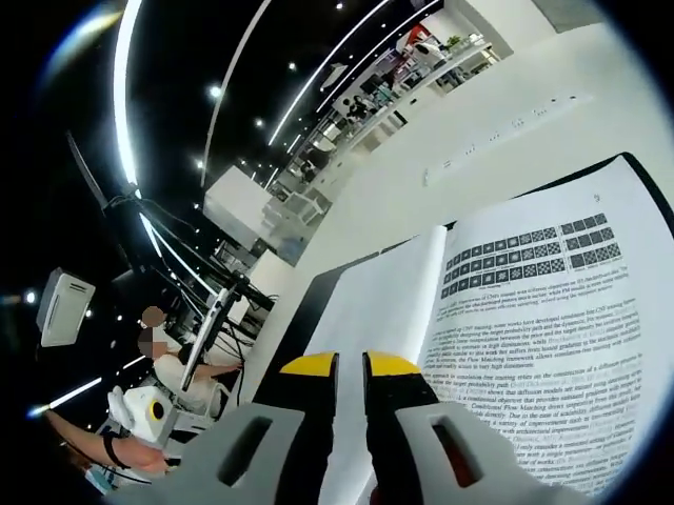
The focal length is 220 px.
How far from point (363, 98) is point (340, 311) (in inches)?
221.59

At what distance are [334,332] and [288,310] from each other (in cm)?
22.4

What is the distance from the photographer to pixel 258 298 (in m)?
0.62

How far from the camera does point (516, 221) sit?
0.403 feet

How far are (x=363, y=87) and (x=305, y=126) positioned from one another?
172.8cm

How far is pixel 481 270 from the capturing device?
12.8 centimetres

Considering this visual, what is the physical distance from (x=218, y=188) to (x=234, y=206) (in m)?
0.60

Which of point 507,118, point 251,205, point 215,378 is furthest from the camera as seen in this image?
point 251,205

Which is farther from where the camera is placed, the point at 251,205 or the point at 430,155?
the point at 251,205

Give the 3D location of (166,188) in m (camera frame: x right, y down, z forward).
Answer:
(-3.135, -1.203, 2.831)

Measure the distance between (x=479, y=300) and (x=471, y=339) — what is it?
25 millimetres

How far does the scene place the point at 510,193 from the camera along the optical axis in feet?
0.50

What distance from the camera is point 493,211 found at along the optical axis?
0.479 feet

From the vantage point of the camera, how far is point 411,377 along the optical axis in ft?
0.29

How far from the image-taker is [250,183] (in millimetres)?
4297

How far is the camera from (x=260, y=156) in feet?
14.62

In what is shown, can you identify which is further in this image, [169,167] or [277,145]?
[277,145]

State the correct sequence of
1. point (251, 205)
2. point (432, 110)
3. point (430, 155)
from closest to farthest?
point (430, 155), point (432, 110), point (251, 205)

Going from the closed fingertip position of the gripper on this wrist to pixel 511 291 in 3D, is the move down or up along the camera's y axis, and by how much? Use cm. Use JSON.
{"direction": "up", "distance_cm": 4.2}

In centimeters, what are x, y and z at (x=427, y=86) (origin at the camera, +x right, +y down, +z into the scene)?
(74.0, -155.2, 148.0)

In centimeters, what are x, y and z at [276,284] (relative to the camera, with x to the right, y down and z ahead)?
(-61.0, 24.1, 189.0)

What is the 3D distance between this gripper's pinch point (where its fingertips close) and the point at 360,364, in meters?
0.06

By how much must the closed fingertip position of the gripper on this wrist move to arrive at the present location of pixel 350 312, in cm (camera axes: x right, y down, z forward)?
(0.1, 0.1, 11.9)

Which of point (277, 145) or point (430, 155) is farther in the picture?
point (277, 145)

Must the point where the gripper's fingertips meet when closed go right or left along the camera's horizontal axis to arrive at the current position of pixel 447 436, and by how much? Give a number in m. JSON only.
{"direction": "right", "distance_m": 0.029}

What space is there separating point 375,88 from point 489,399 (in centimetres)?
577.1

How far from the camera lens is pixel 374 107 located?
172.04 inches
